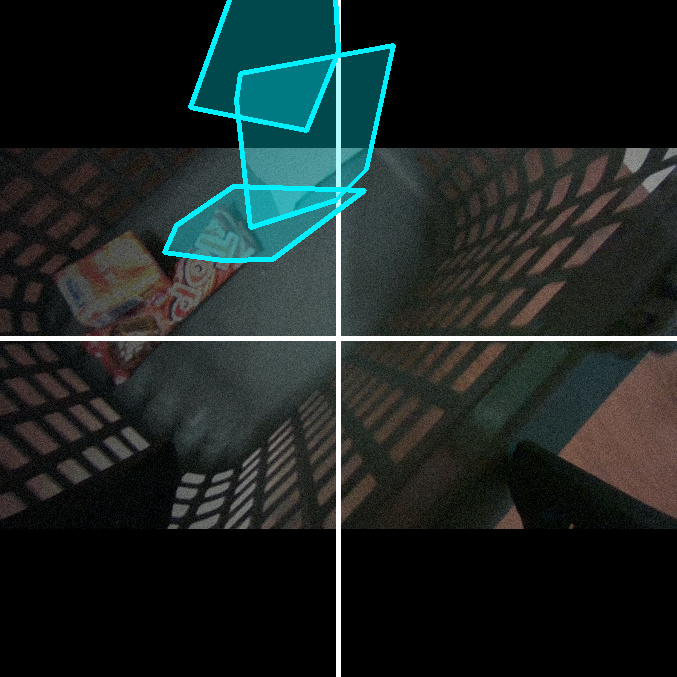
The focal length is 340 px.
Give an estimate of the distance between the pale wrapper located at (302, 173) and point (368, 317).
138 mm
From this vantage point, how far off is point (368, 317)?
310 mm
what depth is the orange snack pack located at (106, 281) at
240 mm
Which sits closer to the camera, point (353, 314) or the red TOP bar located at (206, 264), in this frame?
the red TOP bar located at (206, 264)
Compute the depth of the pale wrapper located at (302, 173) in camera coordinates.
296 mm
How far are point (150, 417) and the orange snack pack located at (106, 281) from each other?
110 mm
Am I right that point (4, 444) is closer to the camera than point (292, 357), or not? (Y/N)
Y
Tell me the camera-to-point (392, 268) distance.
318 mm
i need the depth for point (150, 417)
276 mm
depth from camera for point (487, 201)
281 mm
